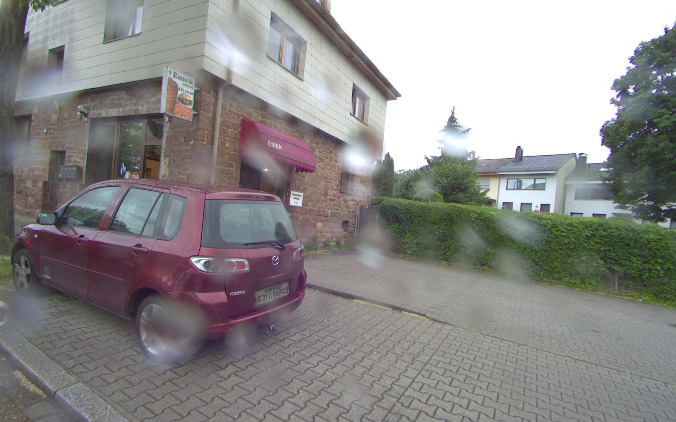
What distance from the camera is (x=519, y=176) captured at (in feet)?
128

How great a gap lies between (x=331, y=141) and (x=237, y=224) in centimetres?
909

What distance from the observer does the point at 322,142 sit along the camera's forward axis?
38.3 ft

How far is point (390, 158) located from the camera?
3979 cm

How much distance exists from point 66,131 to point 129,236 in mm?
9377

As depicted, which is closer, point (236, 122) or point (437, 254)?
point (236, 122)

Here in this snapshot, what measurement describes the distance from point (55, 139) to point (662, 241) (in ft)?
58.3

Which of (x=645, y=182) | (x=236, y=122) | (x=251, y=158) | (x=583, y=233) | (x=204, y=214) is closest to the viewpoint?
(x=204, y=214)

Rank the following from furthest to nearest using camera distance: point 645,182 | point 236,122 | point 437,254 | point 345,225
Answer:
1. point 645,182
2. point 345,225
3. point 437,254
4. point 236,122

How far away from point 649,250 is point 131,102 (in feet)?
47.2

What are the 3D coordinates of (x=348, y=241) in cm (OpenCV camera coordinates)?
(34, 79, 1376)

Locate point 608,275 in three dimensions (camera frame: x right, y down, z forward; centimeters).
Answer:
(797, 156, 1027)

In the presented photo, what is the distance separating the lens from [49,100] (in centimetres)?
1081

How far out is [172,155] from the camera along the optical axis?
25.7ft

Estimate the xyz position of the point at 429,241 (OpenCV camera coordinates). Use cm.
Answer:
(324, 73, 1255)

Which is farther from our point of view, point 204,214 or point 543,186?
point 543,186

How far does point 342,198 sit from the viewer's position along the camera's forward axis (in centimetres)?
1328

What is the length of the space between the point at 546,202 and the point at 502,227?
100 feet

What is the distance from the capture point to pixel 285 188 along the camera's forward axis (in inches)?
414

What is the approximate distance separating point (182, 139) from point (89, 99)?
420cm

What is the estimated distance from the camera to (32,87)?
10.8 metres

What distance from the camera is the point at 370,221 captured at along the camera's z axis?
13837mm

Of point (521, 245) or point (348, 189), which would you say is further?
point (348, 189)
